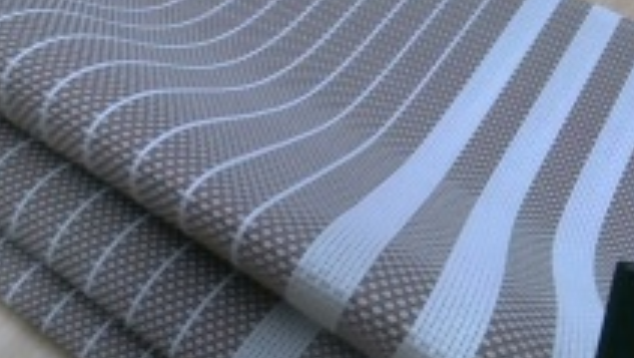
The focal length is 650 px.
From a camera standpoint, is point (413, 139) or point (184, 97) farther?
point (413, 139)

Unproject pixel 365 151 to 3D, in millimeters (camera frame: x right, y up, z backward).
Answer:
(13, 8, -197)

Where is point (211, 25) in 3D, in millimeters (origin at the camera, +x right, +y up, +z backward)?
(-38, 55, -237)

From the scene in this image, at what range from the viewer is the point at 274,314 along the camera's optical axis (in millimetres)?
142

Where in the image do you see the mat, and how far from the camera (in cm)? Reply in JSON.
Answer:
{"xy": [362, 163], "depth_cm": 18.6}

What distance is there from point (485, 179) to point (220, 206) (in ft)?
0.376

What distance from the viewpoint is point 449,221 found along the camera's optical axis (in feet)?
0.555

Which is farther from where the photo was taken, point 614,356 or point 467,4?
point 467,4

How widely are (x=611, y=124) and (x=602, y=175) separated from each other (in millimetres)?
26

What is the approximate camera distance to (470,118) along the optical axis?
23.4cm

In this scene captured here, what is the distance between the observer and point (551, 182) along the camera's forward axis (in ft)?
0.723

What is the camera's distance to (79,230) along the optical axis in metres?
0.148

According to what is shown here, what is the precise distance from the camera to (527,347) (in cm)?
12.1

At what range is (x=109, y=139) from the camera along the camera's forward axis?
5.15 inches

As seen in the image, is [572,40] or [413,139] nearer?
[413,139]

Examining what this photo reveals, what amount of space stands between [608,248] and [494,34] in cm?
9.9

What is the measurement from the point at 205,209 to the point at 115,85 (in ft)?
0.128

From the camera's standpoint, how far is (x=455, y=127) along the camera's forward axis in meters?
0.230
